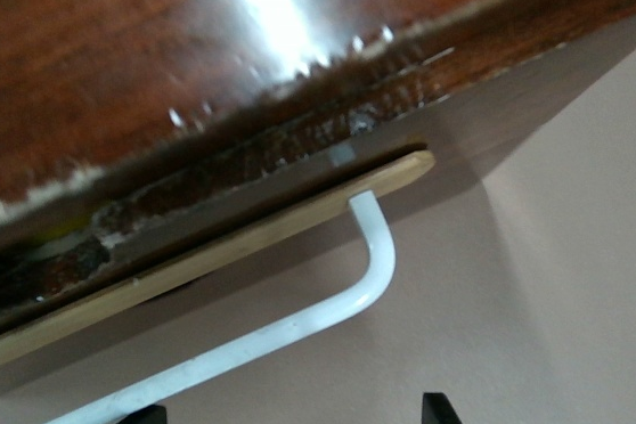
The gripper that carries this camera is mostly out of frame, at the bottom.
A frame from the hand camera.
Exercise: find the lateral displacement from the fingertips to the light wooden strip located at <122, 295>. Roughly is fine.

About 5 centimeters to the left.

